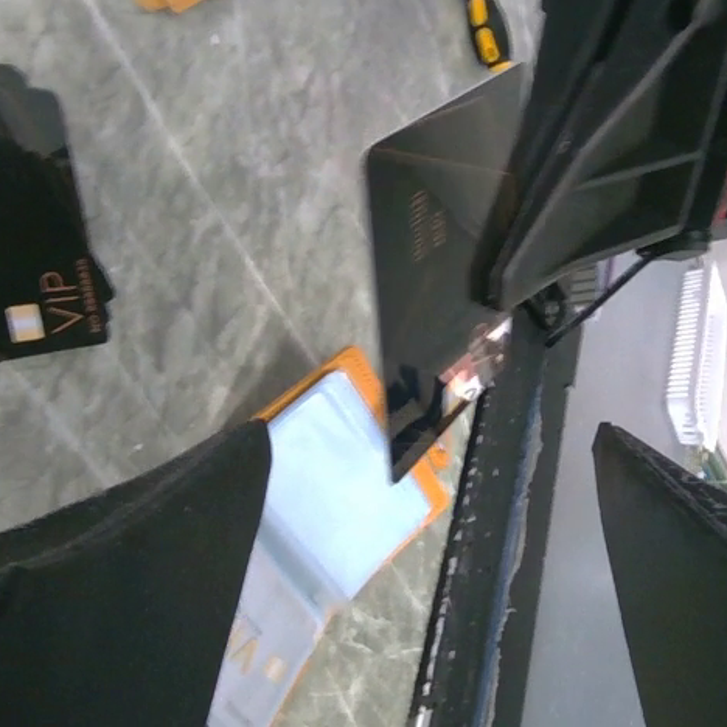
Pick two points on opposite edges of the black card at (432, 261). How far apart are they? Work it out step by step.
Actual size ≈ 7.9 cm
Opposite edges: (418, 452), (445, 105)
Size in the image = √((445 − 418)² + (452 − 105)²) = 348 px
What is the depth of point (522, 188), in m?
0.162
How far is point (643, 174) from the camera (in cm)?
19.9
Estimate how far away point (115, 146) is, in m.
0.242
